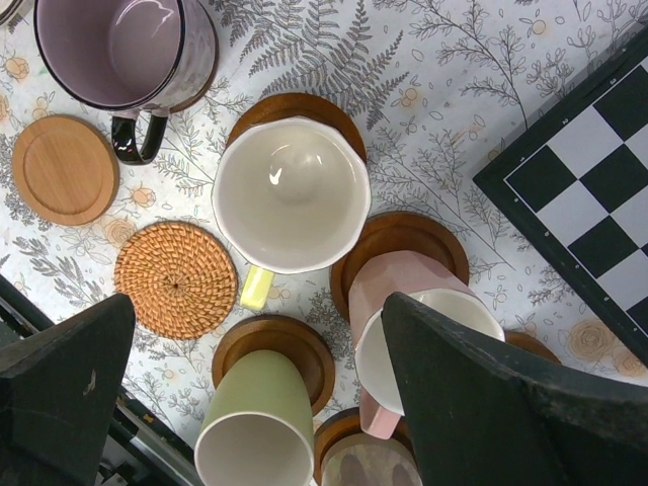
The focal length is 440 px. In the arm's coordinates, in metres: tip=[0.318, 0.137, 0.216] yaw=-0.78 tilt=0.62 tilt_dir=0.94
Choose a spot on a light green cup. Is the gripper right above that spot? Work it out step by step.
Light green cup: pixel (254, 442)
Spot straight below the gripper: (278, 235)
Error right in the image ≈ -0.019 m
Error up in the image ≈ -0.170 m
Image right, in the arm's axes = (cos(yaw), sin(yaw)) = (cos(-0.78), sin(-0.78)) = (0.711, -0.703)
Image up, in the arm's axes = (-sin(yaw), cos(yaw)) = (0.703, 0.711)
Move = error right × image right + error up × image up = -0.019 × (0.711, -0.703) + (-0.170) × (0.703, 0.711) = (-0.133, -0.108) m
New position = tip + move = (0.318, 0.137) + (-0.133, -0.108) = (0.185, 0.029) m
Distance to move = √((-0.133)² + (-0.108)²) = 0.171 m
Lined up (within 0.02 m)? 0.171 ≥ 0.02, so no
